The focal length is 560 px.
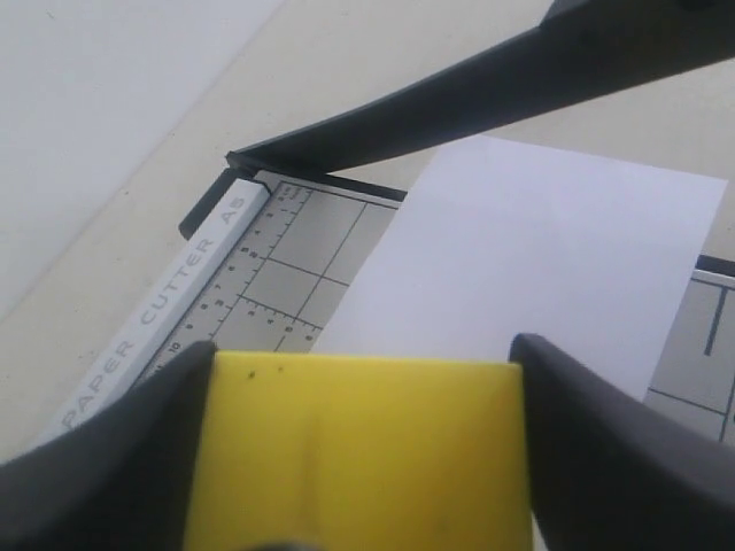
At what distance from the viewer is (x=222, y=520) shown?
0.288ft

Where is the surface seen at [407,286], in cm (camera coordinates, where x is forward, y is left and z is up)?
(21.3, -1.6, -1.4)

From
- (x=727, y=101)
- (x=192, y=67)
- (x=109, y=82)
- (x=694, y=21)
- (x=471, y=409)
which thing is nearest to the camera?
(x=471, y=409)

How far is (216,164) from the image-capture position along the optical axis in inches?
13.96

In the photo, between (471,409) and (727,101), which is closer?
(471,409)

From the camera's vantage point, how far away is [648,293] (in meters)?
0.181

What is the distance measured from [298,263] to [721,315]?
15.0 centimetres

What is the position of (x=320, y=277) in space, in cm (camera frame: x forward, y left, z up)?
(22.8, 1.8, -1.1)

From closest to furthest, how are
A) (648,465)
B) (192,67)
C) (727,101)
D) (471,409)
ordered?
(648,465) → (471,409) → (727,101) → (192,67)

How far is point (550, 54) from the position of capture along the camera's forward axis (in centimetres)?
14.8

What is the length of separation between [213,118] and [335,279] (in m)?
0.211

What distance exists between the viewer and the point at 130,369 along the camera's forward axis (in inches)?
8.85

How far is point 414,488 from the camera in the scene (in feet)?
0.297

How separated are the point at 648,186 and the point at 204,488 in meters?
0.182

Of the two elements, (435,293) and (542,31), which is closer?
(542,31)

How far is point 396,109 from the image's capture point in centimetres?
19.8

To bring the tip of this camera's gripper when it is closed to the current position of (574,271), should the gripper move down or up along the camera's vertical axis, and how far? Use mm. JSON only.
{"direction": "up", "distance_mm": 25}

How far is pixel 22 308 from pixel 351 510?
317 millimetres

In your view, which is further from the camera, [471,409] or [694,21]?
[694,21]

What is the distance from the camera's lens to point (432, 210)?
0.231m

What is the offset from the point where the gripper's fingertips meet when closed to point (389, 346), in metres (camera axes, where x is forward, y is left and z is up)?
(0.081, -0.007, -0.002)

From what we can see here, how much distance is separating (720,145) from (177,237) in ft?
0.904

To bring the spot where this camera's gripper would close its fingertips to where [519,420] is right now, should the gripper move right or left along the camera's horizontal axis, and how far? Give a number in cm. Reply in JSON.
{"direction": "right", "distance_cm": 2.5}

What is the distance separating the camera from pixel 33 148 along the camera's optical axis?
319 mm

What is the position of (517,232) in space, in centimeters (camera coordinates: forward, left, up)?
(21.1, -5.7, 0.7)

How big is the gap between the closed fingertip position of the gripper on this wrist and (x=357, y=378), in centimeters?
2.4

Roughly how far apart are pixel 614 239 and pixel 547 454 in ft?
0.413
